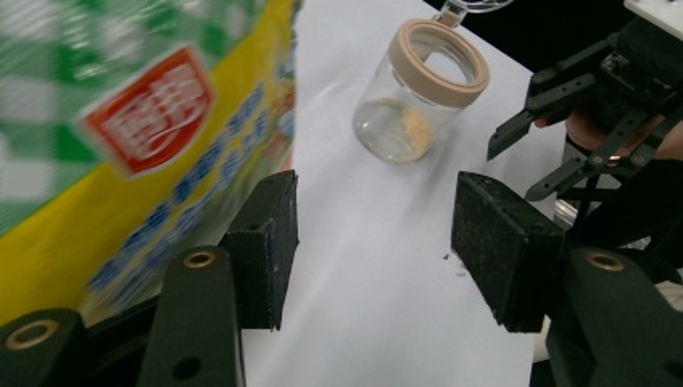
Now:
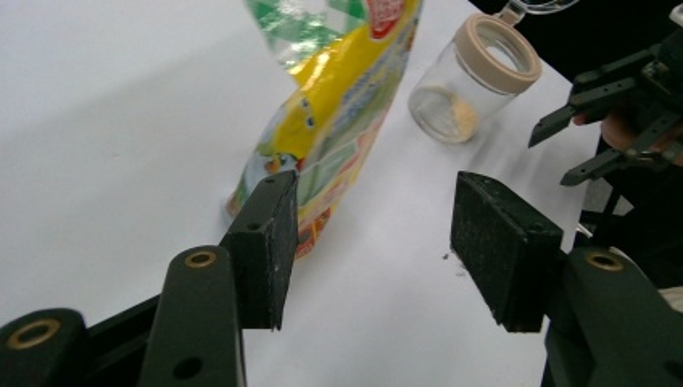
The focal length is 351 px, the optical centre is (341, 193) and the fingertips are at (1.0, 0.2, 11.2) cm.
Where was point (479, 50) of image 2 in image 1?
[414, 64]
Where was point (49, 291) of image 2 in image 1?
out of view
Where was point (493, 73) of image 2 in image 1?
[433, 88]
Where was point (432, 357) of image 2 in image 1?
out of view
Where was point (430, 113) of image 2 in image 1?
[378, 131]
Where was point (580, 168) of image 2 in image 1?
[544, 183]
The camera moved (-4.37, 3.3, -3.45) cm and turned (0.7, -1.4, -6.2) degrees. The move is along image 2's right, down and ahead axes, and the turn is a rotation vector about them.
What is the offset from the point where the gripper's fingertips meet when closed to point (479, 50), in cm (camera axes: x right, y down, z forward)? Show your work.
Same point in image 1: (414, 64)
Lens distortion: small
Without the rotation = (414, 64) rotated by (-0.7, 1.4, 6.2) degrees = (436, 77)
Shift in x = 436 − 479 = -43 px
Pixels from centre = 436 − 341 = 95 px
Depth = (focal length × move right − pixels from centre × move ahead) ÷ shift = (351 × (-4.37) − 95 × (-3.45)) ÷ (-43) = (-1533.87 − (-327.75)) ÷ (-43) = -1206.12 ÷ (-43) = 28.0 cm
Right of the camera = (x − centre x) × depth ÷ focal length = (479 − 341) × 28.0 ÷ 351 = 11.0 cm
Down from the camera = (y − centre y) × depth ÷ focal length = (50 − 193) × 28.0 ÷ 351 = -11.4 cm
Offset = (right, down, depth) − fingertips = (11.0, -11.4, 28.0) − (1.0, 0.2, 11.2) = (10.0, -11.6, 16.8) cm
Would the fingertips close on that exact spot? no
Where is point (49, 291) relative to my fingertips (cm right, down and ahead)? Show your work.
Same point in image 1: out of view, so can't triangulate
Depth ≈ 18.3 cm
Right of the camera ≈ -15.4 cm
Down from the camera ≈ 5.1 cm
Offset = (right, down, depth) − fingertips = (-15.4, 5.1, 18.3) − (1.0, 0.2, 11.2) = (-16.4, 4.9, 7.1) cm
Would the fingertips close on that exact spot? no
